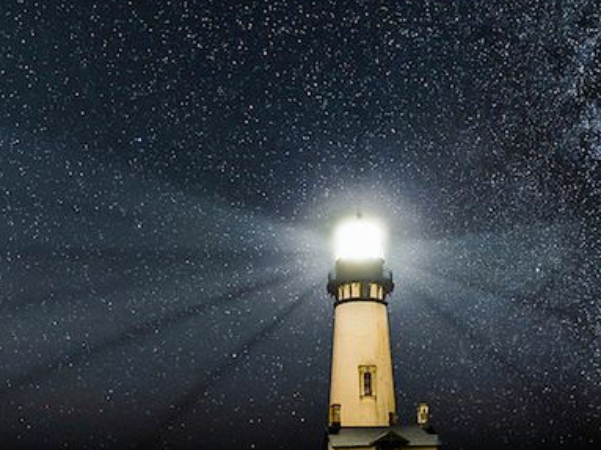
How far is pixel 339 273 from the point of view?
46896 millimetres

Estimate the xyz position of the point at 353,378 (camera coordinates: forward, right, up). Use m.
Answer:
(45.40, 3.09, -8.80)

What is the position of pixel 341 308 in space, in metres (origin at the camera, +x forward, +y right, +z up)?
(46.83, 2.45, -4.96)

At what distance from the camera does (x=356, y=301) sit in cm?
4628

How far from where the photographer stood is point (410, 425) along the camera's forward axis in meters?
44.3

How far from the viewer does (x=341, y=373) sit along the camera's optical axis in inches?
1814

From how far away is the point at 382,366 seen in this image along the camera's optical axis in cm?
4555

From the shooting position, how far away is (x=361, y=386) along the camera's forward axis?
148 feet

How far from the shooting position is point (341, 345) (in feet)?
152

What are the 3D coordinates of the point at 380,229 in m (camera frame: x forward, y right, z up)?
(47.82, 4.90, -0.36)

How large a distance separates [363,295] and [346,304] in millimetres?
1211

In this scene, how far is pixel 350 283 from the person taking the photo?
46455 mm

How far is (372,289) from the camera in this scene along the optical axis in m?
46.3
